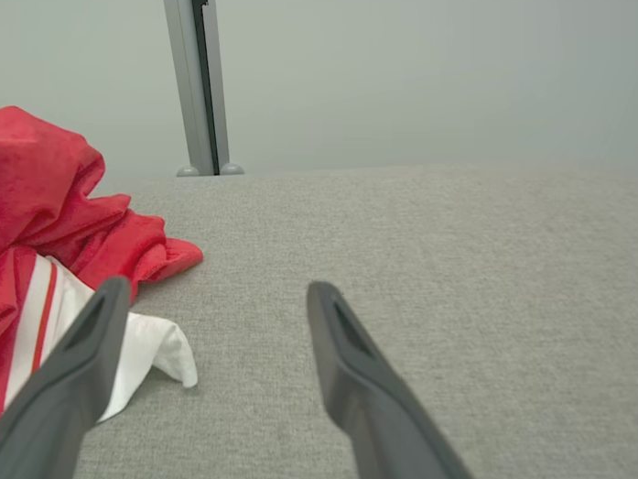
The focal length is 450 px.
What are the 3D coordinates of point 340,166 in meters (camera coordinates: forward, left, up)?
(0.727, -0.029, 0.114)

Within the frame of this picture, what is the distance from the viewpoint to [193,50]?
63.0cm

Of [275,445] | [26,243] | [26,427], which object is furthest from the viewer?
[26,243]

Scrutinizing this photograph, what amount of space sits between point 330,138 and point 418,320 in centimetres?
49.2

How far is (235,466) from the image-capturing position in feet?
0.579

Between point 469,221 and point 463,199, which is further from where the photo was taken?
point 463,199

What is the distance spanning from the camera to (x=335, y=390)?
0.282ft

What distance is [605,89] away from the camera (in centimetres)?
69.4

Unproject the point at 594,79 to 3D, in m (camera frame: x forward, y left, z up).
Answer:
(0.686, -0.361, 0.212)

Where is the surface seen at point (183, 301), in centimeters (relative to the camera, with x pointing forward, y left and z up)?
(25.5, 7.9, -3.6)

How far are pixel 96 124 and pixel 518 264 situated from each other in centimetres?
61.1

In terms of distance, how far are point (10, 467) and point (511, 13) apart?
2.351 feet

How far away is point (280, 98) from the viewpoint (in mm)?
668

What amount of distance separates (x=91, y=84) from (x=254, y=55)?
24.3 centimetres

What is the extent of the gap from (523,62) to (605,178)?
0.993 feet

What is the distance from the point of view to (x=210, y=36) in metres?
0.614

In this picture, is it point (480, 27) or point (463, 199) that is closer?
point (463, 199)

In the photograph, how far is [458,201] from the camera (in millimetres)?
377

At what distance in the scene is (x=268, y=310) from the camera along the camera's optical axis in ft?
0.828

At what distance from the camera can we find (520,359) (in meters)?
0.238

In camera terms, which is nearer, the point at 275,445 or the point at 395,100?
the point at 275,445

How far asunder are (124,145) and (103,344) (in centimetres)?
67.4

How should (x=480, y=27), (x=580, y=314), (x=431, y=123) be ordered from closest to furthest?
(x=580, y=314) → (x=480, y=27) → (x=431, y=123)
